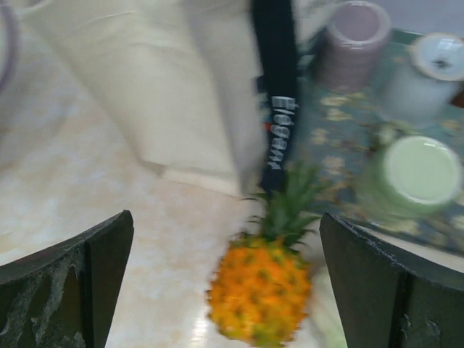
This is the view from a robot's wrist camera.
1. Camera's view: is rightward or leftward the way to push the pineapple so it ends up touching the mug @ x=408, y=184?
Rightward.
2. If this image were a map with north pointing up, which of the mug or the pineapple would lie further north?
The mug.
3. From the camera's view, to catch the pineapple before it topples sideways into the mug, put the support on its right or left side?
Right.
